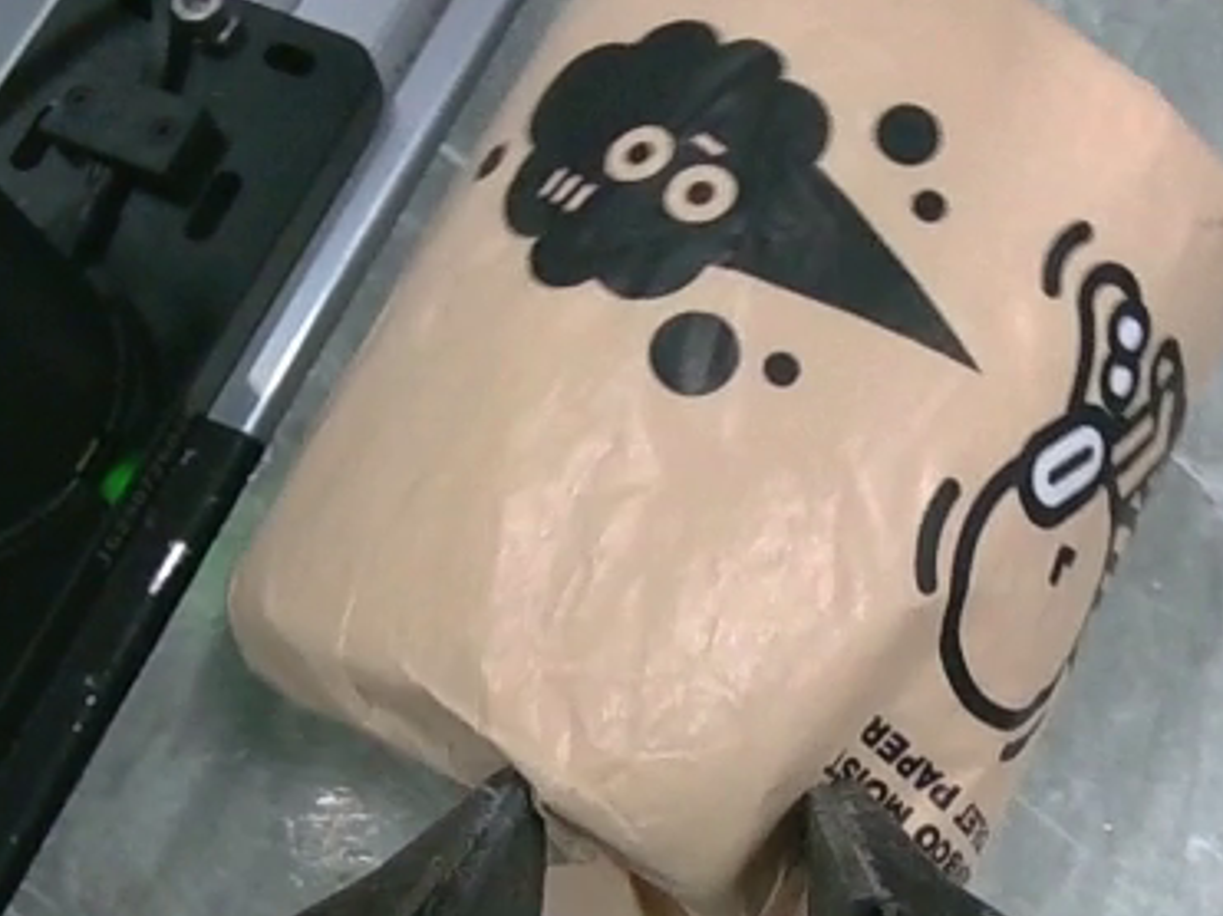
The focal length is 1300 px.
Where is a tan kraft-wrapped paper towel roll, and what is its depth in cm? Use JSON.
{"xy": [769, 426], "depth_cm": 14.2}
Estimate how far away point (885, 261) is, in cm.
14.5
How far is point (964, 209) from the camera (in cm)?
14.8
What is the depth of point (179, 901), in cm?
22.6
